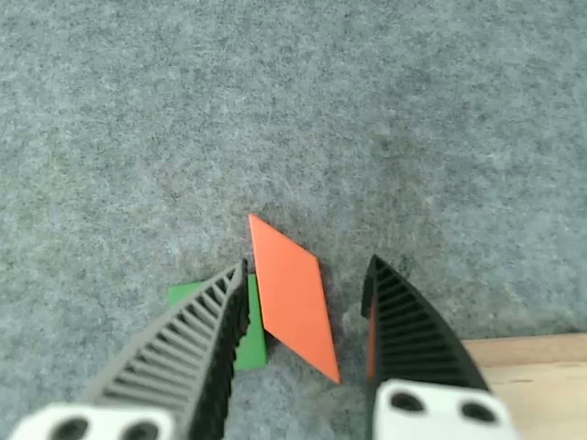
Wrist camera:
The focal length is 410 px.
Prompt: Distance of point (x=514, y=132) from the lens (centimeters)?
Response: Roughly 19.5 cm.

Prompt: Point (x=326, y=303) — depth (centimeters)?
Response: Roughly 16.2 cm.

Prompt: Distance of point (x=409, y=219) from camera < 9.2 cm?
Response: No.

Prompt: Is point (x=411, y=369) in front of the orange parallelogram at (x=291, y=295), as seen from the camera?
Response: Yes.

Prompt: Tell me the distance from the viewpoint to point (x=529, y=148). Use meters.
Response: Roughly 0.193 m.

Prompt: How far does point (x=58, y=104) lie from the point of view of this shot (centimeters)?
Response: Roughly 19.4 cm.

